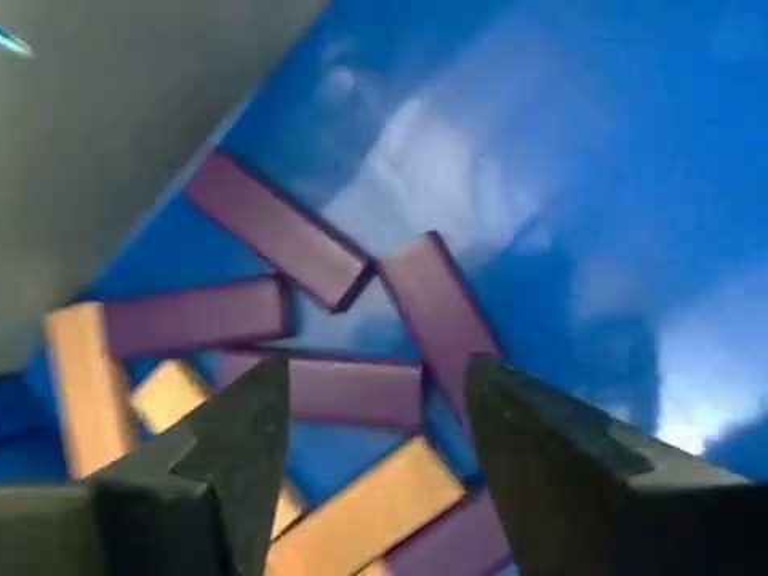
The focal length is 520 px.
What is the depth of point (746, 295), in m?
0.159
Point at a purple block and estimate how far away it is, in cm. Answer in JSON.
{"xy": [296, 242], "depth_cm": 18.6}
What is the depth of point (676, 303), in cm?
16.5
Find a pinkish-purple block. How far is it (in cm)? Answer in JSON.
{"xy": [357, 392], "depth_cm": 18.2}
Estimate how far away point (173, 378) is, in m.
0.197
